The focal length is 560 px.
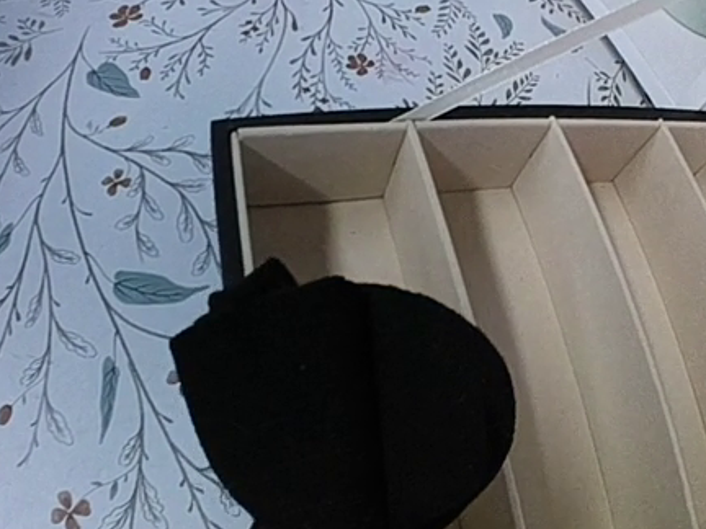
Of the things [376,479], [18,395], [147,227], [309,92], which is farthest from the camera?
[309,92]

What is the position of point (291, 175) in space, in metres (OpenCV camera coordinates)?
(-0.021, -0.031, 0.192)

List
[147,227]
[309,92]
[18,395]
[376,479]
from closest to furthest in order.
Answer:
[376,479] < [18,395] < [147,227] < [309,92]

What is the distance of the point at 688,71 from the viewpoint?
253mm

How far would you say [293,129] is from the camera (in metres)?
0.173

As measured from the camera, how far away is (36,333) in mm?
178

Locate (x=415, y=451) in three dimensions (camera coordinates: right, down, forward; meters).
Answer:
(0.010, 0.030, 0.085)

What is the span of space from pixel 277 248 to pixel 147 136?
0.080 meters

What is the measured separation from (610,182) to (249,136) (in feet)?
0.555

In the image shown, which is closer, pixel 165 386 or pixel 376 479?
pixel 376 479

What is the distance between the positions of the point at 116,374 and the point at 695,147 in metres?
0.265

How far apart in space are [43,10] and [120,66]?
0.075m

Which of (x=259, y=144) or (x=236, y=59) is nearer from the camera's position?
(x=259, y=144)

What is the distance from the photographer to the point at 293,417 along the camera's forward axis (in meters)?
0.085

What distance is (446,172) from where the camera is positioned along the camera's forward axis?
0.210 metres

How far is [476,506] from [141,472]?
0.349 feet

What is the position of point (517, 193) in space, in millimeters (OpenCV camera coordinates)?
(69, -29, 226)

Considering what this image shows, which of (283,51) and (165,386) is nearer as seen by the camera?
(165,386)

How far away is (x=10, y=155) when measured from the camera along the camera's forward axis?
8.21 inches

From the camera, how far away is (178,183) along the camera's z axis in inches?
8.44

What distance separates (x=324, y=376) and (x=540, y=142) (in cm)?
15.4

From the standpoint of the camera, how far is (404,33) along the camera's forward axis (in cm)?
27.5

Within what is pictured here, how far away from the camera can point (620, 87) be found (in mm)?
286
